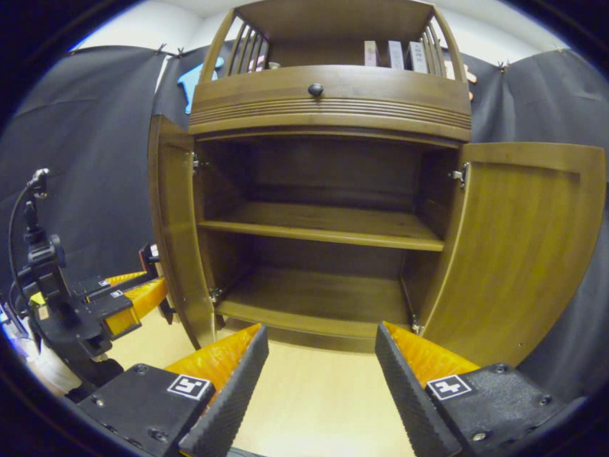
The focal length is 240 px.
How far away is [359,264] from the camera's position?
32.71 inches

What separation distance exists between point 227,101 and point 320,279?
0.684m

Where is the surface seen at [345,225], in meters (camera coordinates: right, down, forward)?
(0.092, -0.009, 0.512)

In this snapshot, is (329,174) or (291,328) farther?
(329,174)

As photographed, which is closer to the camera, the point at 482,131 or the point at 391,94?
the point at 391,94

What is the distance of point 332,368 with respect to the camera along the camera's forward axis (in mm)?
469

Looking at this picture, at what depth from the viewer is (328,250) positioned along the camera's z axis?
2.765 ft

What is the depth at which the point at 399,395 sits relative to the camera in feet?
0.244

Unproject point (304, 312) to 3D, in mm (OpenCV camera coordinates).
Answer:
(-2, 265, 603)

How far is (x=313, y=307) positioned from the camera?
0.623 m

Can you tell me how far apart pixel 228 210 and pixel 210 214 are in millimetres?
99

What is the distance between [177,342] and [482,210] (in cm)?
80.4

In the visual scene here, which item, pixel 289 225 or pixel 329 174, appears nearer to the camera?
pixel 289 225

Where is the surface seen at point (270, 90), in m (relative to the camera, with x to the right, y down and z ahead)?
(-0.070, -0.296, 0.359)

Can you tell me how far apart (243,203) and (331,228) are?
37.3cm

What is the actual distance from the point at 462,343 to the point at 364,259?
1.841 ft

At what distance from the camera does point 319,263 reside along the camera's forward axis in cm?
86.4

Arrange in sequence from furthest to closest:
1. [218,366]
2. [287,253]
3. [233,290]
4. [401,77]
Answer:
1. [287,253]
2. [233,290]
3. [401,77]
4. [218,366]

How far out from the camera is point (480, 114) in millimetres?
686

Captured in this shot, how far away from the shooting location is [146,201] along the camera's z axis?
0.956m

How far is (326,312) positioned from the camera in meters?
0.600

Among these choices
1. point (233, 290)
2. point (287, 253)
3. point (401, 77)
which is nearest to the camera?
point (401, 77)

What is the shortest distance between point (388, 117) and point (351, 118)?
2.53 inches
